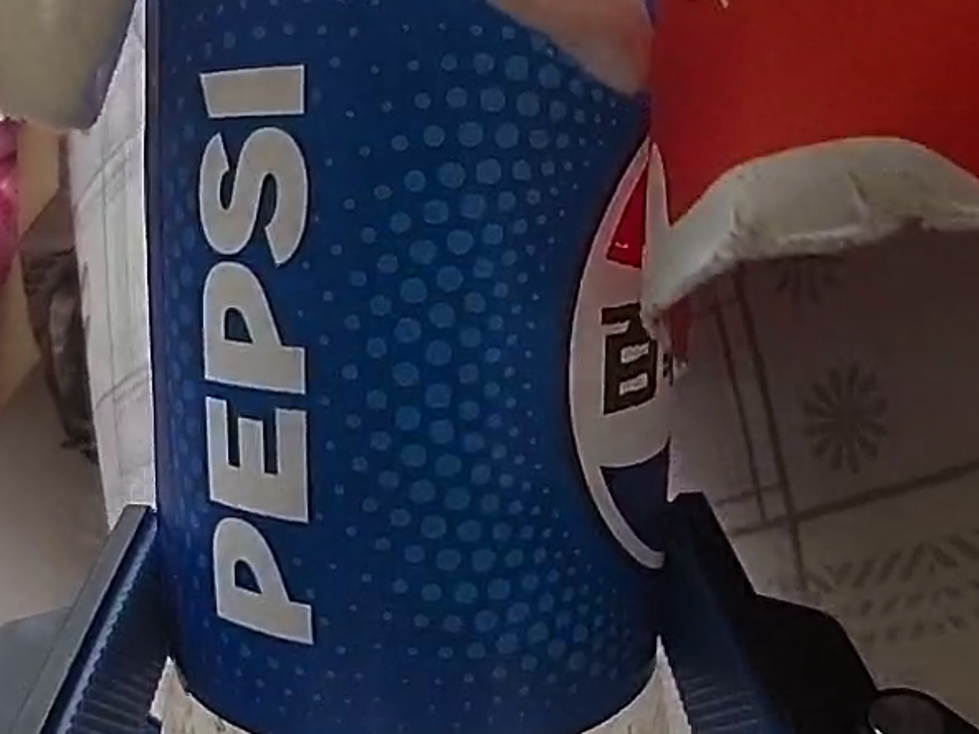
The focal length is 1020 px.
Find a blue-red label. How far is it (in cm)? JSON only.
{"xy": [401, 343], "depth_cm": 9.3}
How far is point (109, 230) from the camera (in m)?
0.443
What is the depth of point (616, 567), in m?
0.104
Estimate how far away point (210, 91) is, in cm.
9.5
